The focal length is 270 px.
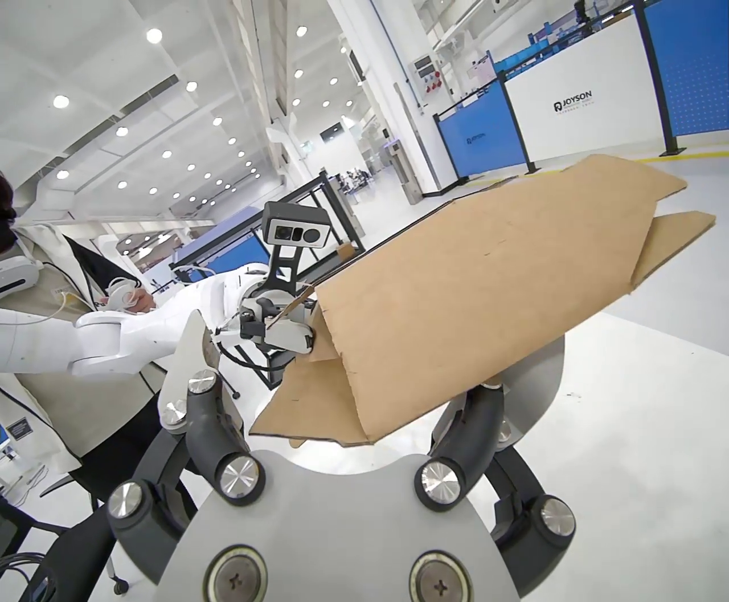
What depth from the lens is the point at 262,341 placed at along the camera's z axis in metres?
0.24

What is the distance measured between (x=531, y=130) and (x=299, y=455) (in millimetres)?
3777

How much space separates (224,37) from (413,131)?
286.7 centimetres

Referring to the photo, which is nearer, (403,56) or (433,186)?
(403,56)

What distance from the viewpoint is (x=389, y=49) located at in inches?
129.67

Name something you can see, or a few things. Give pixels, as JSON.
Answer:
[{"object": "carton", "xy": [455, 295]}]

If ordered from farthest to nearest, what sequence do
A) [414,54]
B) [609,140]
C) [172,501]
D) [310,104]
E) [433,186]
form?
1. [310,104]
2. [433,186]
3. [414,54]
4. [609,140]
5. [172,501]

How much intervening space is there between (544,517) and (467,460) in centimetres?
2.8

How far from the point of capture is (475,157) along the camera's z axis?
363.6 centimetres

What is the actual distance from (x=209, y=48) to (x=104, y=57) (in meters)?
1.34

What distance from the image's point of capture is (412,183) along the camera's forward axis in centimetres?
443.4

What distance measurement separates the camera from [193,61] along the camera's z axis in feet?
11.82

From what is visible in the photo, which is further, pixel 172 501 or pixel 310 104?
pixel 310 104

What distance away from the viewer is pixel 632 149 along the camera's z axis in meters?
2.11

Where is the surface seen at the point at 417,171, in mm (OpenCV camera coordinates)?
(1099, -1992, 4263)

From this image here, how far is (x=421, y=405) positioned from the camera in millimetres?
87

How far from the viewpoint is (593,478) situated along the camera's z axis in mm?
223

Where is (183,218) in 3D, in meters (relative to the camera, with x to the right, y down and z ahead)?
(-3.369, -1.637, 5.635)
